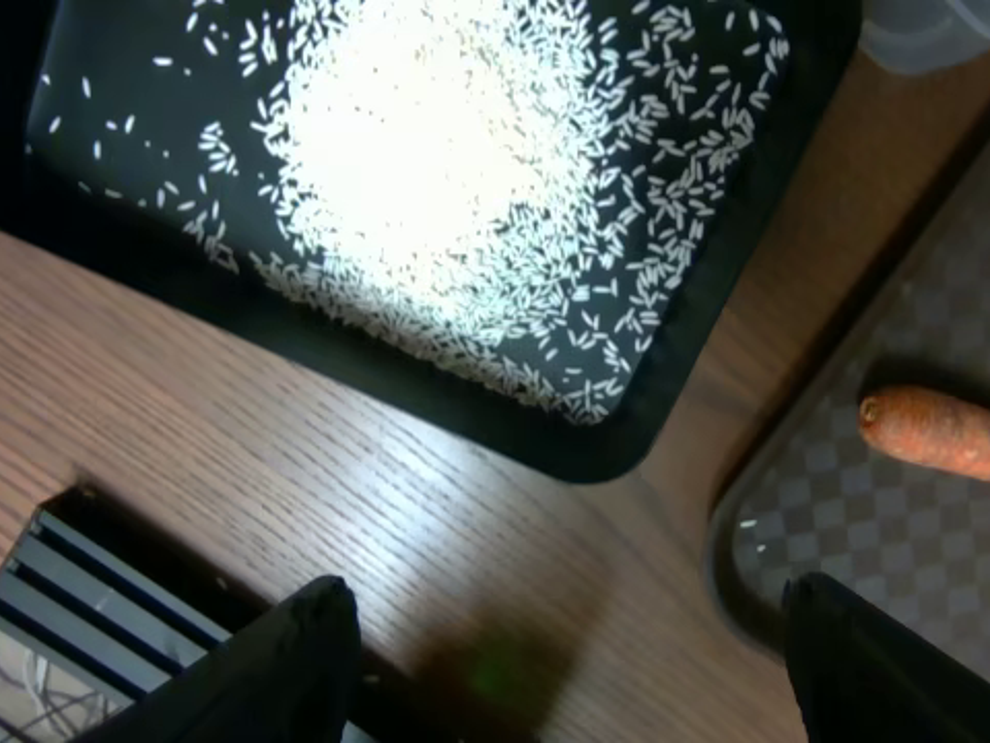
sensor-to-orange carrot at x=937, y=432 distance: 23.7 cm
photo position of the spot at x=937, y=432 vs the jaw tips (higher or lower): Higher
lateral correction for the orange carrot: Right
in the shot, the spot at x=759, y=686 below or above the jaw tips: Below
